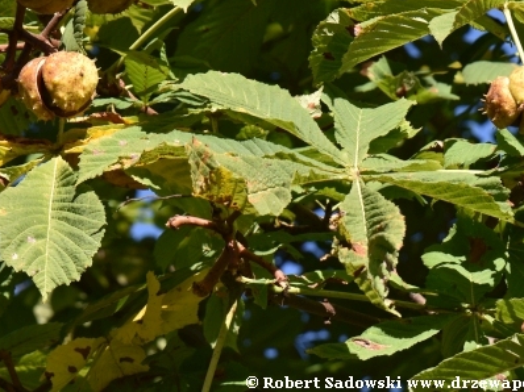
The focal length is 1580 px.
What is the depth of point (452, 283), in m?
0.918
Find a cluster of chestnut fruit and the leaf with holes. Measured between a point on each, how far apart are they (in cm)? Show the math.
Cluster of chestnut fruit: pixel (38, 73), depth: about 87.3 cm
Leaf with holes: pixel (49, 226), depth: about 84.3 cm
Gap across the image: about 8.3 cm
Depth gap = 87.3 - 84.3 = 3.0 cm
Straight-line distance = sqrt(gap across the image^2 + depth gap^2) = sqrt(8.3^2 + 3.0^2) = 8.8 cm
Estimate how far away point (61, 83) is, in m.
0.858
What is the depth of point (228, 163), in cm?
82.4
